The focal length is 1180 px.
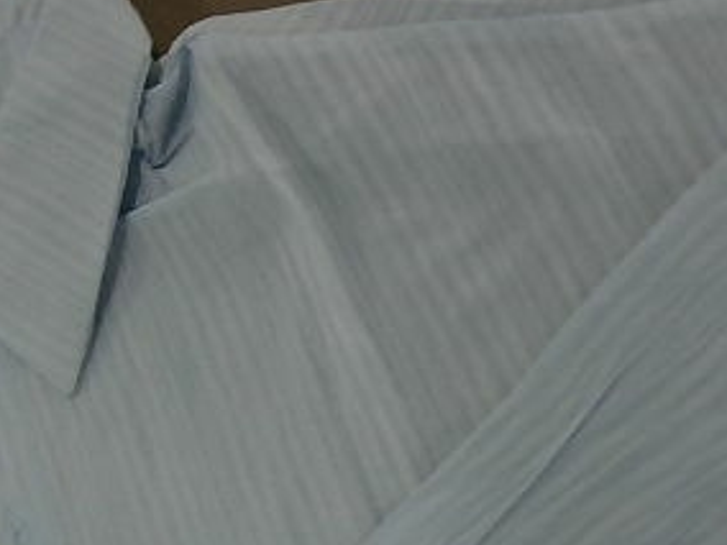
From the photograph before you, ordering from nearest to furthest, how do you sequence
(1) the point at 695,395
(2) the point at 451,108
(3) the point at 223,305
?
(1) the point at 695,395
(2) the point at 451,108
(3) the point at 223,305

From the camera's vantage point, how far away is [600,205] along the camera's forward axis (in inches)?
11.12

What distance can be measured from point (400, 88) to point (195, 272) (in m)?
0.075

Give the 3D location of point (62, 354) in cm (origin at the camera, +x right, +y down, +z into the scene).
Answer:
(-8.5, 2.3, 33.4)

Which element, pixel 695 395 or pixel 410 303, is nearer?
pixel 695 395

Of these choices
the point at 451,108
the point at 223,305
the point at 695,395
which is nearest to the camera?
the point at 695,395

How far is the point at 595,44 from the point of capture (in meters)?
0.285

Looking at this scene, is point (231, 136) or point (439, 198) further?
point (231, 136)

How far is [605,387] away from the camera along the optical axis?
28.0 centimetres

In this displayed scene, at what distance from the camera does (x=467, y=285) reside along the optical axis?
0.965 ft

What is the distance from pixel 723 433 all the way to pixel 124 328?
161 millimetres

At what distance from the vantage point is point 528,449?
28.6 centimetres

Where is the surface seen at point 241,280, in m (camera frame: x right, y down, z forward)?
(-0.033, 0.002, 0.316)

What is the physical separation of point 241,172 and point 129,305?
50mm

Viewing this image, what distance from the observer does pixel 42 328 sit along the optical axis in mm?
337

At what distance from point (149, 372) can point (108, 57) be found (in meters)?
0.089

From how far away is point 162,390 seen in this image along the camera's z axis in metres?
0.324

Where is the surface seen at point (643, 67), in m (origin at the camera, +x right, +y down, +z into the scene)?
(0.066, -0.049, 0.280)

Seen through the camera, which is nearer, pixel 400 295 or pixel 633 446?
pixel 633 446

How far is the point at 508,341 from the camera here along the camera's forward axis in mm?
290

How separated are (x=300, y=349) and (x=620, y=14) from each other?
116 millimetres

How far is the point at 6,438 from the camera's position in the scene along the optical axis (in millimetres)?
341

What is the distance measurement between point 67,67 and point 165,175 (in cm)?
4.4
